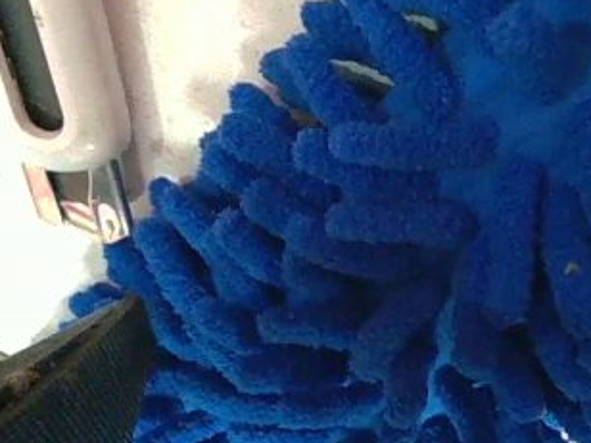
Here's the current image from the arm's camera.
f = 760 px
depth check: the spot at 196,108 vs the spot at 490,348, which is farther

the spot at 196,108

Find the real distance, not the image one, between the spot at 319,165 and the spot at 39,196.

0.080 m

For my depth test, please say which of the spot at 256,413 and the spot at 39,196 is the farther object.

the spot at 39,196

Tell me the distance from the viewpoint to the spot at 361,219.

0.114 m

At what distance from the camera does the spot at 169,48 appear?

0.145 m

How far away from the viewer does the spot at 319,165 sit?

0.115 m

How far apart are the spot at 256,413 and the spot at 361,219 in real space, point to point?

0.046 m

